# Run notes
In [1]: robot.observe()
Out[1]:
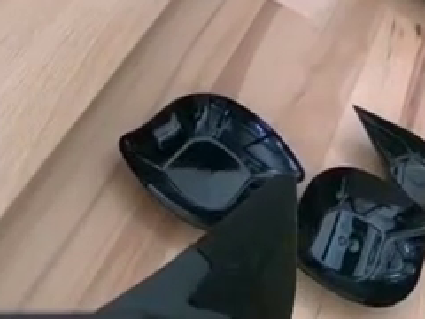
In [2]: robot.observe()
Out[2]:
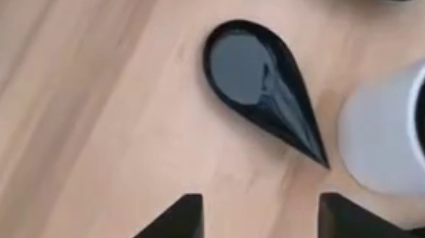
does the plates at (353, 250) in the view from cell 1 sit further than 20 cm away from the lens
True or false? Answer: true
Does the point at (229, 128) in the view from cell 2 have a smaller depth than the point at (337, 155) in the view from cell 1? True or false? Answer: true
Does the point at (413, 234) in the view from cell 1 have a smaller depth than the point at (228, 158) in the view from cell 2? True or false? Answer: false
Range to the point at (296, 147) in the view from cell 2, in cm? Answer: approximately 27.4 cm
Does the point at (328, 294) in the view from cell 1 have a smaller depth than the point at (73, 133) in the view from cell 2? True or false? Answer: false
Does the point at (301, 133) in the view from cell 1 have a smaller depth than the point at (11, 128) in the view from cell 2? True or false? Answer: false
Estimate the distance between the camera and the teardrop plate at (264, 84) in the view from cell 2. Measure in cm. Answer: approximately 27.8 cm
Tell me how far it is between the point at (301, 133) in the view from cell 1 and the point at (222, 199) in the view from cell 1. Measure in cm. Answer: approximately 9.3 cm
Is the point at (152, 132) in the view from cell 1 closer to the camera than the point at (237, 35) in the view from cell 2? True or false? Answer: false
